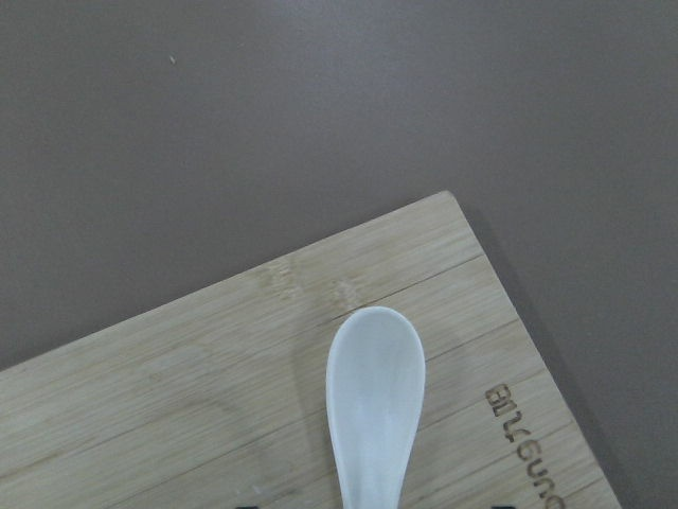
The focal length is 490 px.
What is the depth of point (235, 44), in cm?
25.3
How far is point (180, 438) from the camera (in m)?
0.188
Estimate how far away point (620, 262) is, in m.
0.231
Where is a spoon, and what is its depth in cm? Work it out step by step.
Position in the image: (375, 363)
Opposite edges: (327, 407), (421, 407)
Size in pixels = 421 − 327 = 94 px
True size ≈ 3.5 cm
Distance from the camera = focal length × true size ÷ size in pixels = 490 × 3.5 ÷ 94 = 18.2 cm
